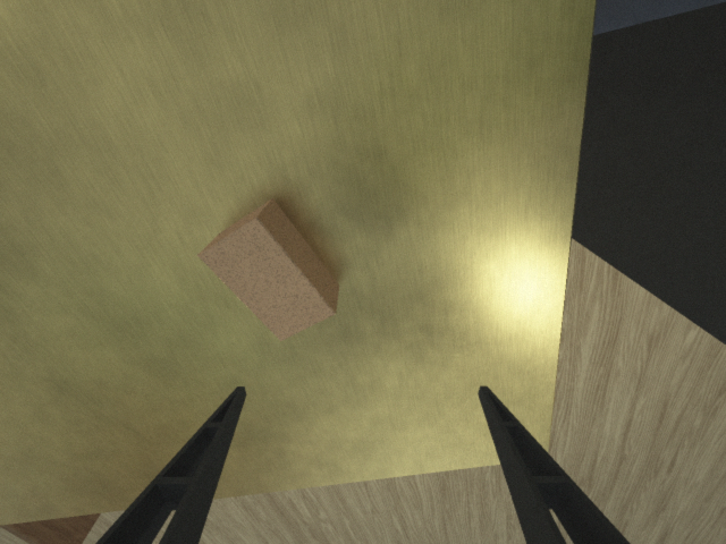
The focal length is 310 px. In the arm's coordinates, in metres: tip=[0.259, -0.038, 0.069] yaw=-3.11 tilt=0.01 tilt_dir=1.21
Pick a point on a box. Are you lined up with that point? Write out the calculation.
Box: at (273, 271)
Spot straight below the gripper: (362, 266)
Error right in the image: about -0.055 m
Error up in the image: about 0.017 m
Image right, in the arm's axes = (cos(yaw), sin(yaw)) = (cos(-3.11), sin(-3.11)) = (-1.000, -0.032)
Image up, in the arm's axes = (-sin(yaw), cos(yaw)) = (0.032, -1.000)
Move = error right * image right + error up * image up = -0.055 * (-1.000, -0.032) + 0.017 * (0.032, -1.000) = (0.056, -0.015) m
Target = tip + move = (0.259, -0.038) + (0.056, -0.015) = (0.315, -0.053) m
Length of the move = sqrt(0.056^2 + (-0.015)^2) = 0.058 m
Lined up (within 0.02 m)? 0.058 >= 0.02, so no
